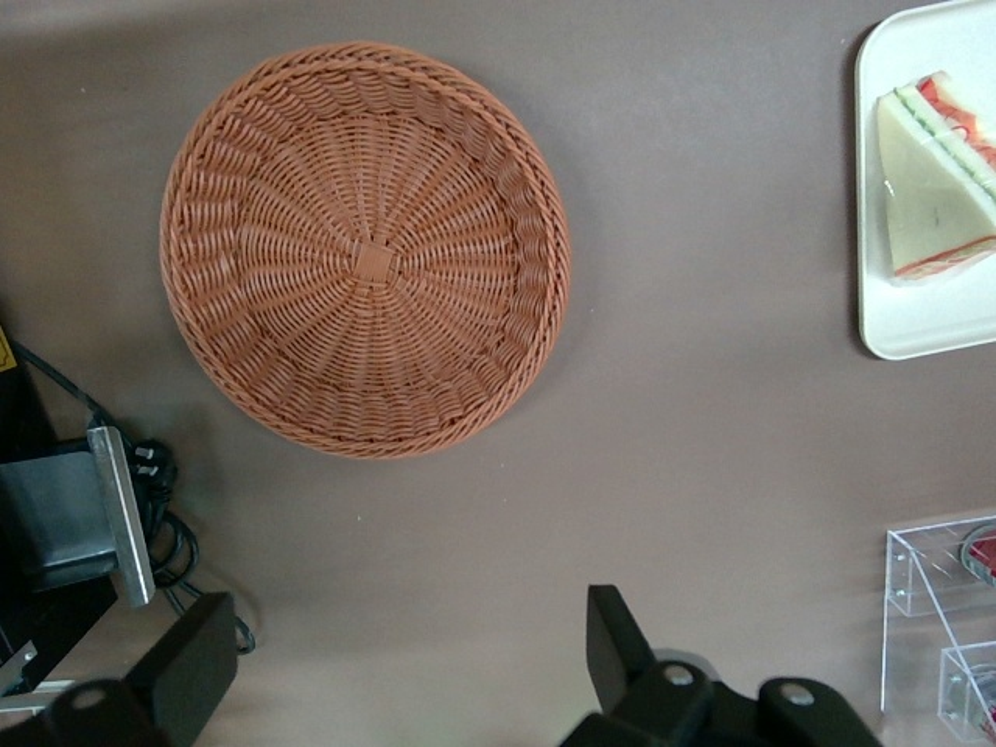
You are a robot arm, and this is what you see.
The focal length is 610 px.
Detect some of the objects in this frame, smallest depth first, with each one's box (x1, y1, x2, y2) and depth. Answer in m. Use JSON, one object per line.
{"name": "sandwich", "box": [876, 72, 996, 280], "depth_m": 0.418}
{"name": "white rectangular tray", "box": [856, 0, 996, 359], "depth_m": 0.446}
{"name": "brown wicker basket", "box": [160, 44, 570, 458], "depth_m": 0.470}
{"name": "clear acrylic rack", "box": [881, 515, 996, 744], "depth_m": 0.624}

